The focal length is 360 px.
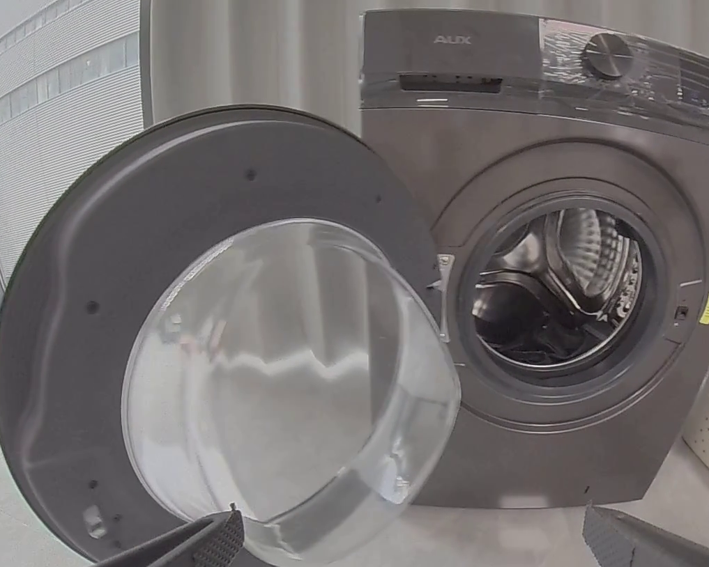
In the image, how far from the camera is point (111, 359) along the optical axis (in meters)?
0.20

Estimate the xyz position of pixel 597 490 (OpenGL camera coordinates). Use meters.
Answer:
(0.482, -0.411, -0.549)

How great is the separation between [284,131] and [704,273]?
0.58m

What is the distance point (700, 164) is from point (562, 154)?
0.674ft

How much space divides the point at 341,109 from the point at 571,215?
2.037ft

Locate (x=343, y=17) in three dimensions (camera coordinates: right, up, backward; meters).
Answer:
(-0.047, 0.690, -0.836)

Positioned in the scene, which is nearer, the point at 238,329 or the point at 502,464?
the point at 238,329

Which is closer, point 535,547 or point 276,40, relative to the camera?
point 535,547

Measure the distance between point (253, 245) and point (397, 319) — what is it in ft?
0.47

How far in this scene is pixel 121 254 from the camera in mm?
196

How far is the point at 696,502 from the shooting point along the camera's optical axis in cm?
50.5

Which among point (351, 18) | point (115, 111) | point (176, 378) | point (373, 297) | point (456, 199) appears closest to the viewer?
point (176, 378)

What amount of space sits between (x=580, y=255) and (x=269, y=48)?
0.94m

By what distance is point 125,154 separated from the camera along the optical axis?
7.88 inches

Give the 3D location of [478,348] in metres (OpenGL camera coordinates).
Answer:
(0.184, -0.095, -0.511)

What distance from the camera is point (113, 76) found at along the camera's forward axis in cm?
107.2

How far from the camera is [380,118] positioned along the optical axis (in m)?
0.43

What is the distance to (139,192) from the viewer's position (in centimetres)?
19.6

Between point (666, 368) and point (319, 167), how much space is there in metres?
0.60

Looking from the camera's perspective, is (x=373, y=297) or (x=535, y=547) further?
(x=535, y=547)

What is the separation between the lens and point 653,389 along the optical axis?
1.507ft

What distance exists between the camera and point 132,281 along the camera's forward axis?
0.20 meters

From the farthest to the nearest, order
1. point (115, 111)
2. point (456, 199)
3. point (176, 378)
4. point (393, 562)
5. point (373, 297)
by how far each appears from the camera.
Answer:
1. point (115, 111)
2. point (393, 562)
3. point (456, 199)
4. point (373, 297)
5. point (176, 378)
